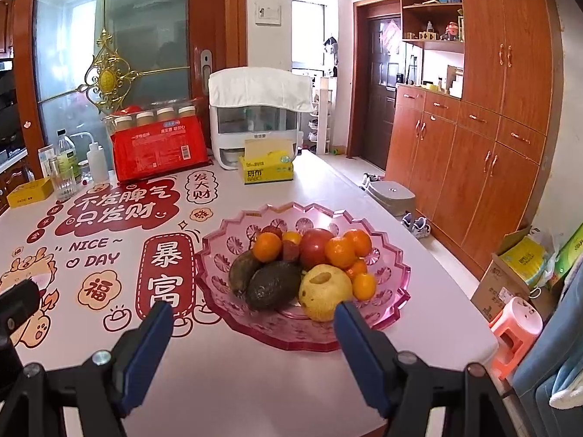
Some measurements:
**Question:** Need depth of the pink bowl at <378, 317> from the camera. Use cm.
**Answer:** Looks like 25.9 cm.

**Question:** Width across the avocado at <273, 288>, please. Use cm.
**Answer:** Around 6.4 cm, I'd say.

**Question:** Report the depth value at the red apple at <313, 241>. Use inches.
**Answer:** I'd say 14.3 in.

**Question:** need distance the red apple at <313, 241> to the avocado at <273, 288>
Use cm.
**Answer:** roughly 9.7 cm

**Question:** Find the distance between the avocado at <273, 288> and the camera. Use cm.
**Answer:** It's about 31.2 cm away.

